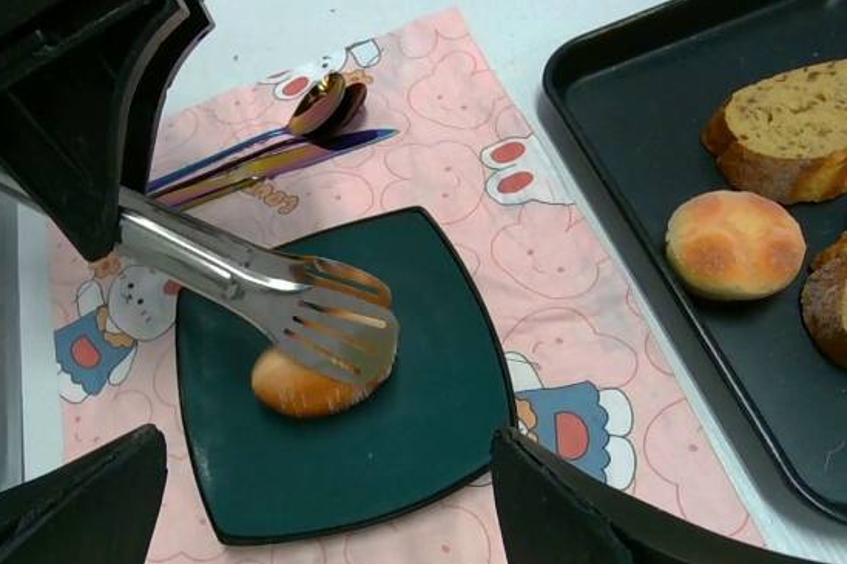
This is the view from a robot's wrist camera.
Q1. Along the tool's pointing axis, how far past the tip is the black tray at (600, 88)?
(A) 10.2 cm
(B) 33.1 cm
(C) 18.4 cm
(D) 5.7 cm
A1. (B) 33.1 cm

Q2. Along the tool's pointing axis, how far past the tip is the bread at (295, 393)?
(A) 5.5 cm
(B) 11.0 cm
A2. (B) 11.0 cm

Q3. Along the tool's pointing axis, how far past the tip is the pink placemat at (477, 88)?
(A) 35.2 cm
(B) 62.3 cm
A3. (A) 35.2 cm

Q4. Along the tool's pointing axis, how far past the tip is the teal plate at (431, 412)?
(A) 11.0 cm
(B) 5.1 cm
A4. (A) 11.0 cm

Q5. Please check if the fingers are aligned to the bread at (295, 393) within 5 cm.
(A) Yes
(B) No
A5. (B) No

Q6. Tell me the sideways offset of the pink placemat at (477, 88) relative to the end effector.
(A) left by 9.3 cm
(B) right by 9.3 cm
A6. (B) right by 9.3 cm

